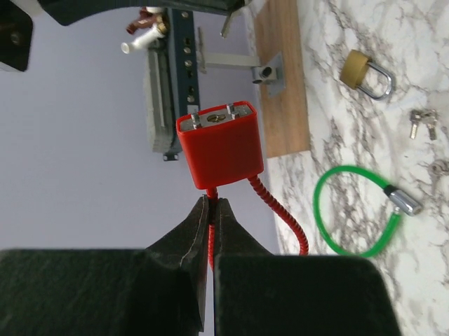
how far is the small metal key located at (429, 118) from the camera along each axis (x right, y up, z backward)? give three numbers in millimetres.
(281, 73, -376)

Locate the red lock in 3D relative to the camera. Output x, y, z in millimetres, where the axes are x right, y up, z backward.
(-3, 14, -112)

